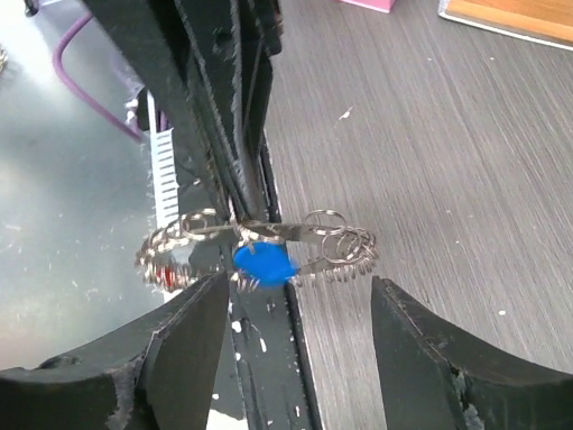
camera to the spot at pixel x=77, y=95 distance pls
Depth: 61.0 cm.
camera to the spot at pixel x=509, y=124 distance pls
Depth: 48.0 cm.
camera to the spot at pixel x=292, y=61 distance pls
Depth: 57.2 cm.
